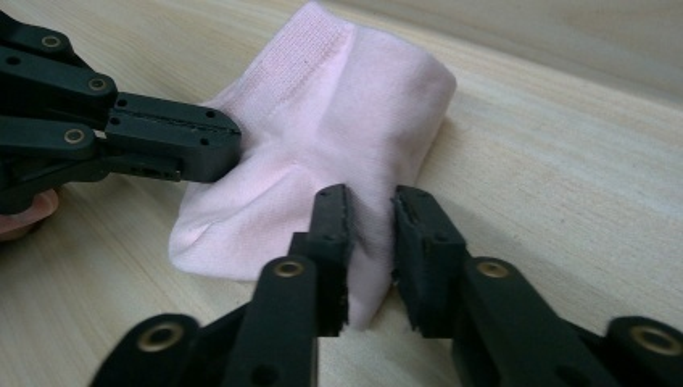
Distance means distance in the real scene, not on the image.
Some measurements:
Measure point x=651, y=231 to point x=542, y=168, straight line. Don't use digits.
three centimetres
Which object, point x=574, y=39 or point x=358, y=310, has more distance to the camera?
point x=574, y=39
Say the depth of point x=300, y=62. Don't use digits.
ten centimetres
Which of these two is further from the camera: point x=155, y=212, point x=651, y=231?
point x=155, y=212
